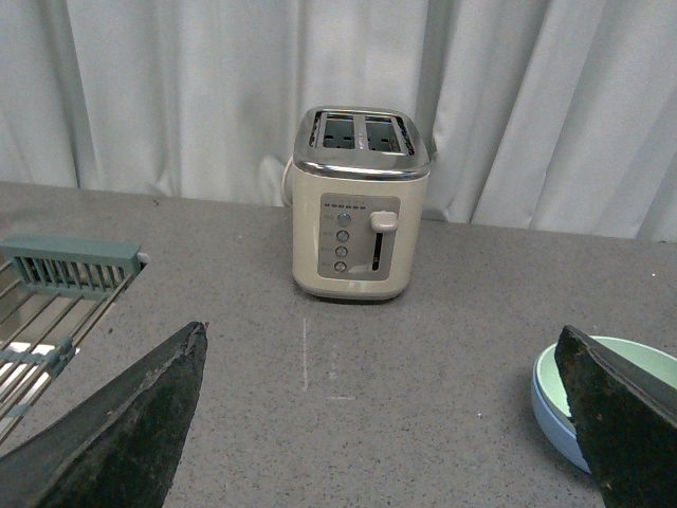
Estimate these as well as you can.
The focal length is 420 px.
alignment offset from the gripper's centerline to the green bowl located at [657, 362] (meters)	right by 0.289 and down by 0.211
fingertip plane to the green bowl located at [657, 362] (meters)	0.211
